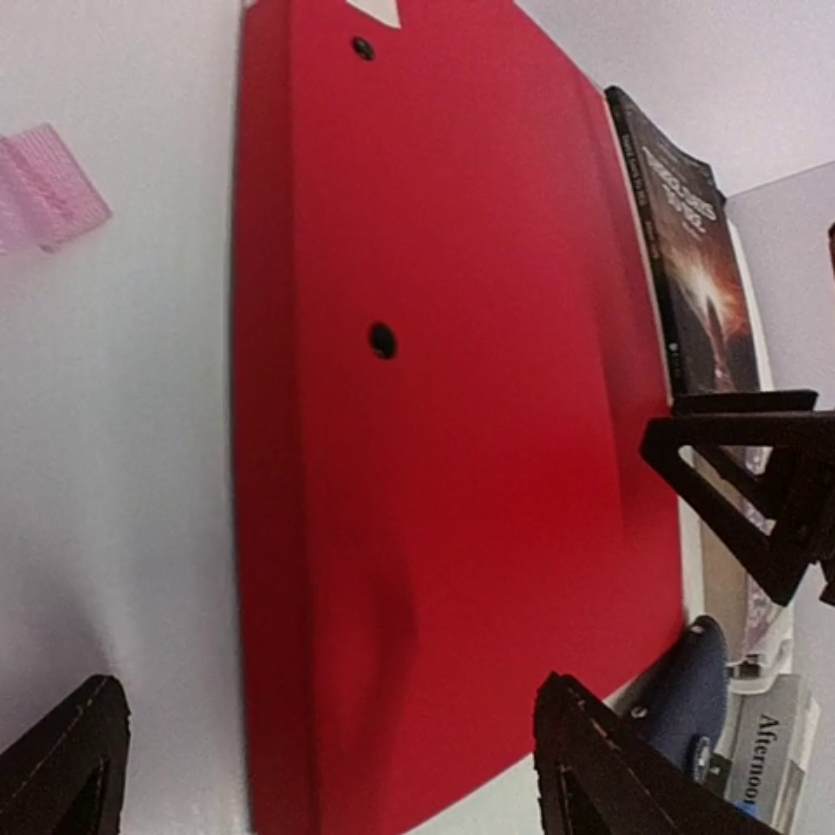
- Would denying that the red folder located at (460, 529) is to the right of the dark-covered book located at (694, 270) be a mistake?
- no
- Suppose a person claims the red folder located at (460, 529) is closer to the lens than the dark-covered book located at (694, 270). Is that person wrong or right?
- right
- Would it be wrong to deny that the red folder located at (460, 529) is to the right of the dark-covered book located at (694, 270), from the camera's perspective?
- no
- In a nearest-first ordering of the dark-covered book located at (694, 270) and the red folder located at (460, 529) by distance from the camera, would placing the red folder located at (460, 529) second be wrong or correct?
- wrong
